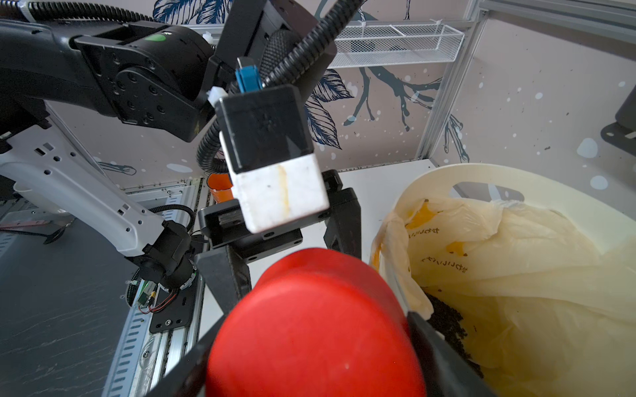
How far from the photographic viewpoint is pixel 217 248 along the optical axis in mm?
136

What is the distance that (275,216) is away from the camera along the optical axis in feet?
0.262

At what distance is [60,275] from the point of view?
0.488 m

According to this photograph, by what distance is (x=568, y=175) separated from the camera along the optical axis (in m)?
0.446

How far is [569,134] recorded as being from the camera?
434 mm

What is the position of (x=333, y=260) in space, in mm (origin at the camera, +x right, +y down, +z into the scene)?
(5, 22, 82)

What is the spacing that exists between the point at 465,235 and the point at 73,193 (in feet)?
1.801

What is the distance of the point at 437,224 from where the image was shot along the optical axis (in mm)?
343

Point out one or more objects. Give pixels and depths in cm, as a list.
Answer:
- white bin (482,175): 28.9 cm

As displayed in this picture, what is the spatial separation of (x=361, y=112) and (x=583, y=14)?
0.441 metres

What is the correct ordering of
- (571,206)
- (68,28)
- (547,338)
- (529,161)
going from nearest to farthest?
(68,28)
(571,206)
(547,338)
(529,161)

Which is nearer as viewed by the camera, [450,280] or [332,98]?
[450,280]

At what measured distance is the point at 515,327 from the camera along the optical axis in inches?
13.38

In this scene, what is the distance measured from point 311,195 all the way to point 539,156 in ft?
2.100

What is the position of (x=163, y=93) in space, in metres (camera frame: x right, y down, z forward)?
(-0.114, -0.070, 0.163)

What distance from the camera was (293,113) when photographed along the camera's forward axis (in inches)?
3.18

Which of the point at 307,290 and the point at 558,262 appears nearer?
the point at 307,290

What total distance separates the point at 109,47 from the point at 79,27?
46mm
